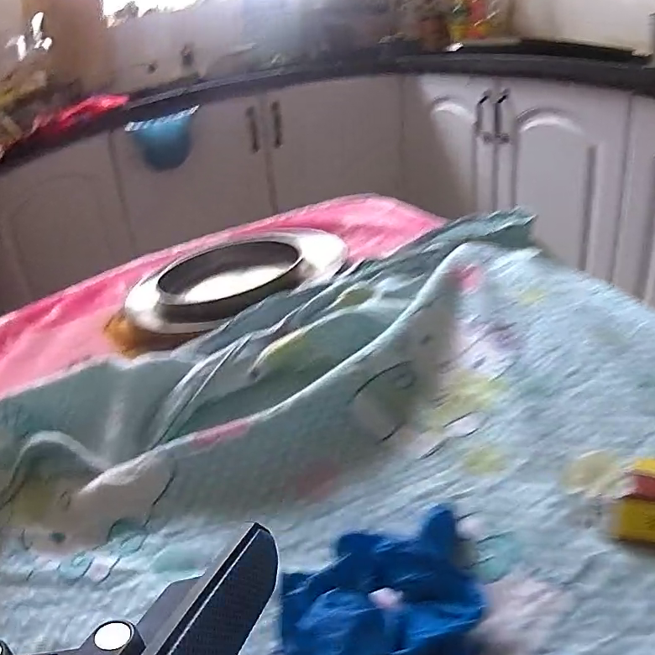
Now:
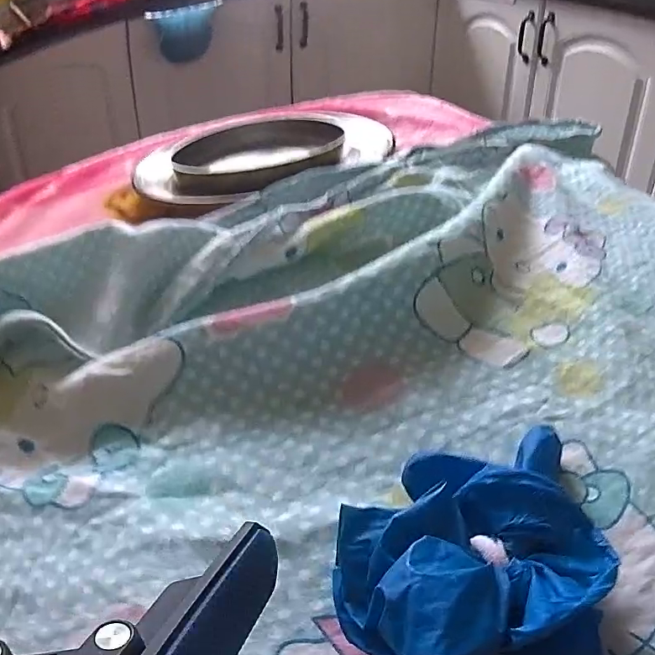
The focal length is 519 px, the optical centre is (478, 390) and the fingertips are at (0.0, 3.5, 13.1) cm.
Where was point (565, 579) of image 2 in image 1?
[440, 619]
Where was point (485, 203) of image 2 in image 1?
[412, 314]
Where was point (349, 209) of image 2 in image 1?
[301, 331]
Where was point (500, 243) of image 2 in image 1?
[425, 348]
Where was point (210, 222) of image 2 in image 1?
[189, 351]
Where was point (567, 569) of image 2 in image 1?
[444, 612]
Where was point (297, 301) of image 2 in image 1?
[257, 419]
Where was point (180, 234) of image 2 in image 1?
[164, 366]
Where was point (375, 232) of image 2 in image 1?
[323, 350]
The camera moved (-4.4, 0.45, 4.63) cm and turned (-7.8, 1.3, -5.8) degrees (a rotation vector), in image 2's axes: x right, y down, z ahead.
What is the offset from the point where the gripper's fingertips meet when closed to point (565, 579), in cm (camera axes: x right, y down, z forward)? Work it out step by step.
In image 1: (440, 619)
Lens distortion: significant, but it mostly cancels in the depth
With the camera's turn undone = (440, 619) rotated by (7.8, -1.3, 5.8) degrees = (412, 534)
Shift in x = 412 - 565 = -153 px
Pixels from centre = 412 - 478 = -66 px
Depth = (focal length × move right - pixels from centre × move ahead) / shift = (519 × (-4.4) - (-66) × 4.63) / (-153) = (-2283.6 - (-305.58)) / (-153) = -1978.02 / (-153) = 12.9 cm
Right of the camera ≈ 2.3 cm
Down from the camera ≈ 5.0 cm
From the fingertips = (right, down, depth) - fingertips = (2.3, 5.0, 12.9) - (0.0, 3.5, 13.1) = (2.3, 1.5, -0.2) cm
Between the fingers? maybe
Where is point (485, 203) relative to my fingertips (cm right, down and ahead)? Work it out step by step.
In image 1: (412, 314)
Lens distortion: small
With the camera's turn undone = (412, 314) rotated by (7.8, -1.3, 5.8) degrees = (410, 232)
Shift in x = 410 - 485 = -75 px
Pixels from centre = 410 - 478 = -68 px
Depth = (focal length × move right - pixels from centre × move ahead) / shift = (519 × (-4.4) - (-68) × 4.63) / (-75) = (-2283.6 - (-314.84)) / (-75) = -1968.76 / (-75) = 26.3 cm
Right of the camera ≈ 0.4 cm
Down from the camera ≈ -9.9 cm
From the fingertips = (right, down, depth) - fingertips = (0.4, -9.9, 26.3) - (0.0, 3.5, 13.1) = (0.4, -13.4, 13.2) cm
Between the fingers? no
